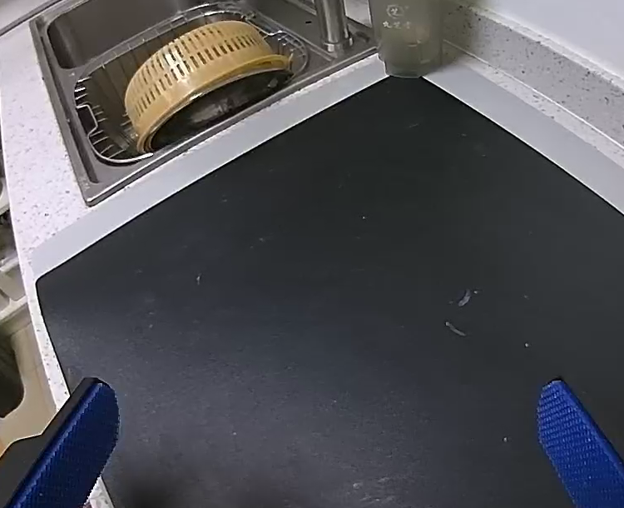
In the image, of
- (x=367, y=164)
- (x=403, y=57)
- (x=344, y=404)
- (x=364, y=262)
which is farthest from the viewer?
(x=403, y=57)

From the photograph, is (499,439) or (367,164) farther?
(367,164)

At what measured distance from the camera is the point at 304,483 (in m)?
0.296

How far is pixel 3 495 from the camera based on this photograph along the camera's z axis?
0.229ft

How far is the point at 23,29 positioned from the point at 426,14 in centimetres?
92.5

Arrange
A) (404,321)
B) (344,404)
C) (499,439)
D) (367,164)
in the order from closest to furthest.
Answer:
(499,439) < (344,404) < (404,321) < (367,164)

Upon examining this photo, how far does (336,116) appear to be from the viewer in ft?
1.660

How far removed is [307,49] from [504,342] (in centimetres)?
44.8

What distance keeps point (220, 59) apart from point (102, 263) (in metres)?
0.239

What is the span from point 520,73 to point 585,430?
48.8 centimetres

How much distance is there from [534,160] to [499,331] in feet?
0.588

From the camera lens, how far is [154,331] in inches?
15.19

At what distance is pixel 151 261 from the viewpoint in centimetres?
42.9

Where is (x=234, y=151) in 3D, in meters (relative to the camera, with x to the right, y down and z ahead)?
(-0.078, -0.101, 0.499)

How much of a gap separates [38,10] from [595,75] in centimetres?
113.2

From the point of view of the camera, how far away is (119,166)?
20.99 inches

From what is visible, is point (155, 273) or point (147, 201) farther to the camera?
point (147, 201)

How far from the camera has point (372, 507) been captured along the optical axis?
28.0cm

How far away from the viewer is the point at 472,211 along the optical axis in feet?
1.315

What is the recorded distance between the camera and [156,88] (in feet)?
1.661

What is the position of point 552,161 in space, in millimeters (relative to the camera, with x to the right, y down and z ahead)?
(216, -83, 419)

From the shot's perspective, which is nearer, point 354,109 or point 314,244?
point 314,244

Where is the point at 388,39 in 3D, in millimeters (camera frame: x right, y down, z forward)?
(79, -224, 496)
